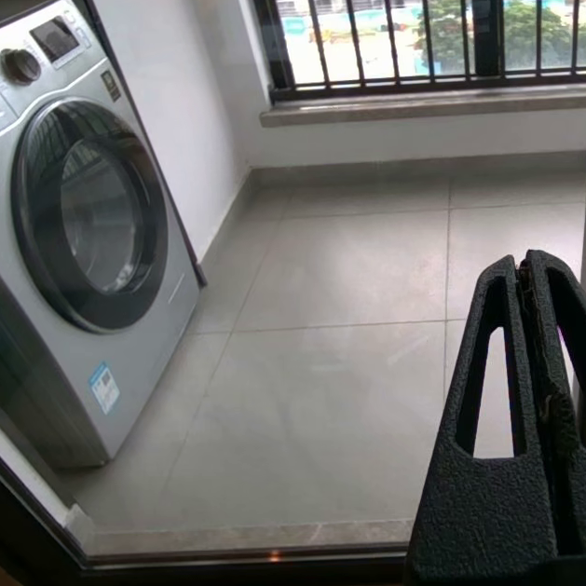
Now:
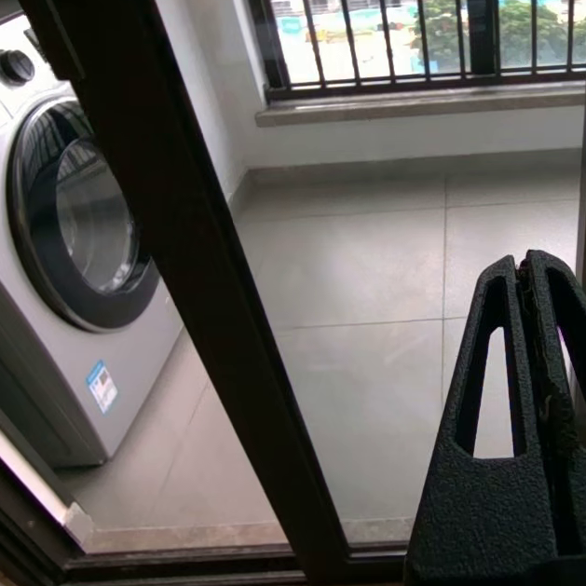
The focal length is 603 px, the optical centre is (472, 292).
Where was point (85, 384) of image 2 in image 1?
[87, 385]
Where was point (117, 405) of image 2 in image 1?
[119, 406]
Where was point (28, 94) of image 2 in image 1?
[34, 94]
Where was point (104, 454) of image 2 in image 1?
[106, 455]
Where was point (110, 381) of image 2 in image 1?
[112, 382]
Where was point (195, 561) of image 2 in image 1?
[196, 562]
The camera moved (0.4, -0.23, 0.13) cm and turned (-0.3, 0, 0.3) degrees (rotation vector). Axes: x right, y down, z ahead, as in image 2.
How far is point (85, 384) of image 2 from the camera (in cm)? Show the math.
Same point in image 1: (87, 385)
Lens distortion: small
Corrected for the turn = (87, 385) rotated by (0.3, 0, -0.3) degrees = (88, 384)
Shift in x = 88 − 85 = 3 px, too small to triangulate
Depth by eye ≈ 124.2 cm
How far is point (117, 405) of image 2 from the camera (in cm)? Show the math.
Same point in image 1: (119, 406)
Lens distortion: small
Corrected for the turn = (119, 406) rotated by (0.3, 0, -0.3) degrees = (120, 405)
Shift in x = 120 − 117 = 3 px, too small to triangulate
Depth by eye ≈ 135.8 cm
